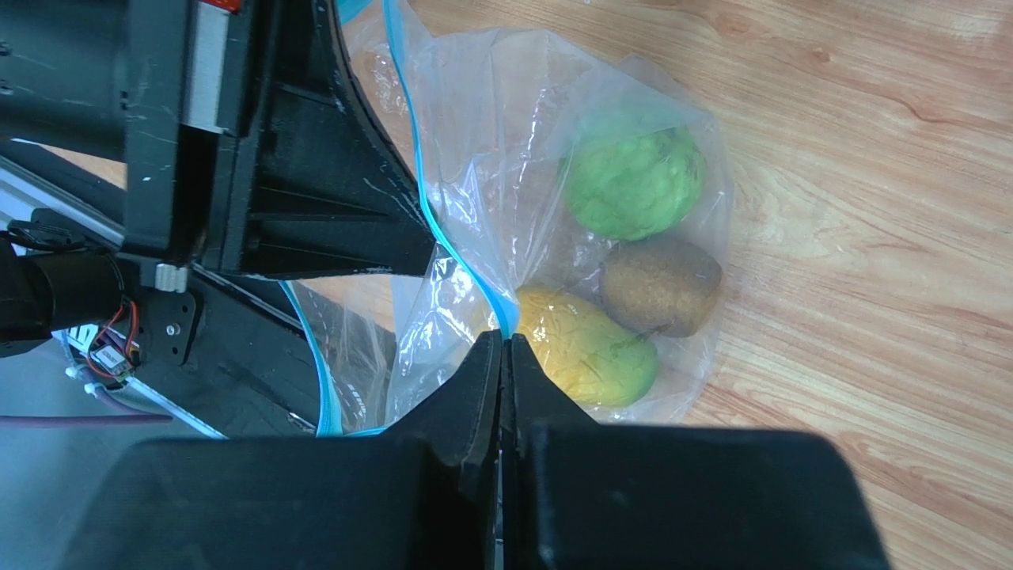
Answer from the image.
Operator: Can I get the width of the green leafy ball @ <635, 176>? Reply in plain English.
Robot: About 2.2 in across.
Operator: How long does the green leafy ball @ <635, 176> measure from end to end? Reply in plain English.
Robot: Best guess, 3.2 in.
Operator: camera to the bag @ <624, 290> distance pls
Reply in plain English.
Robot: I'd say 11.6 in.
